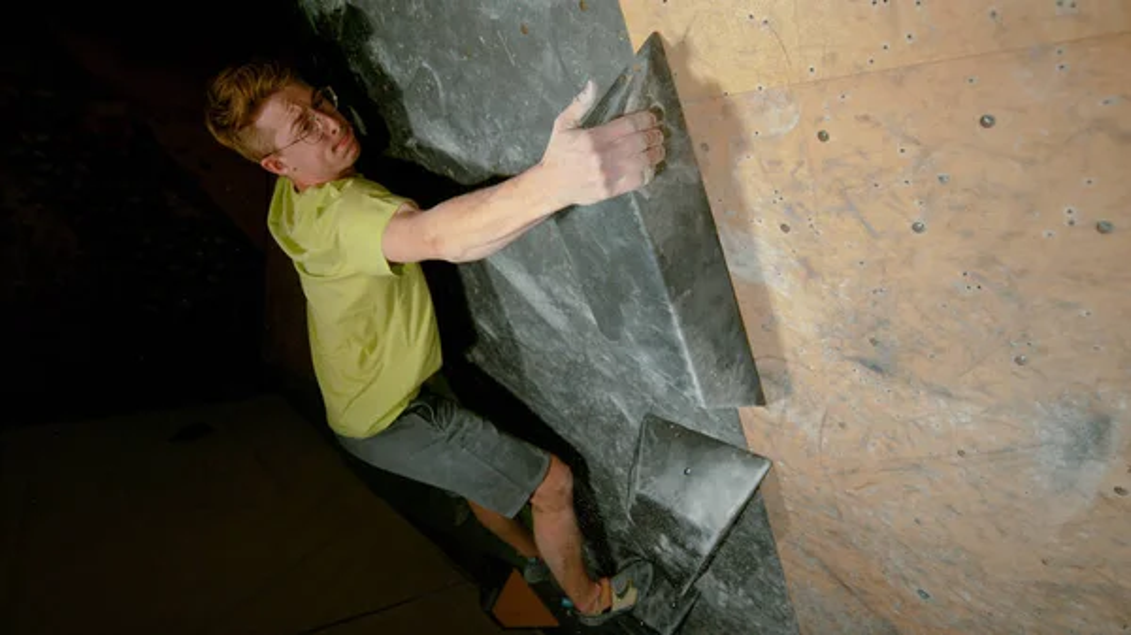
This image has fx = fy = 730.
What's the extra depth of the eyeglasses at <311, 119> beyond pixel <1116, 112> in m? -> Around 0.59 m.
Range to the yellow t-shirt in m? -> Around 1.36 m.
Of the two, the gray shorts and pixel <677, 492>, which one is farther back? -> The gray shorts.
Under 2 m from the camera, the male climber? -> Yes.
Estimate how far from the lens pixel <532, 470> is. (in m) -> Around 1.63 m.
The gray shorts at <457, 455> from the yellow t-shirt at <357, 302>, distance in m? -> Around 0.43 m.
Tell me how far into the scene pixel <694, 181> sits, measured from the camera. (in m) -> Around 1.02 m.
